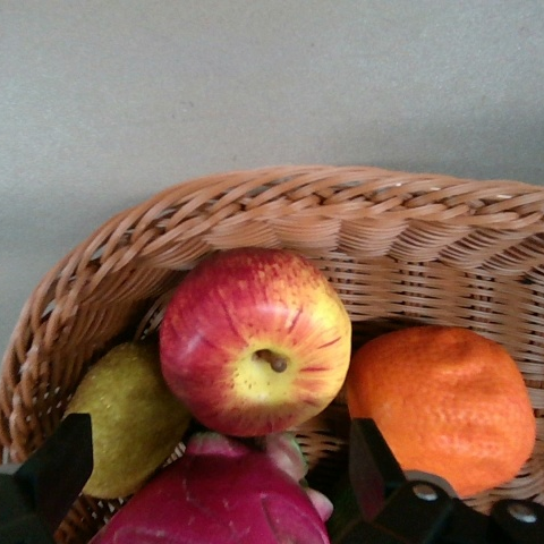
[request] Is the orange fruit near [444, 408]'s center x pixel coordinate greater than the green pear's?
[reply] yes
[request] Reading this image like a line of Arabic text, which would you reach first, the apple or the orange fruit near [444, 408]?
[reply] the orange fruit
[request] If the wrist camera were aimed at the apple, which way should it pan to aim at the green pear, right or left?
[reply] left
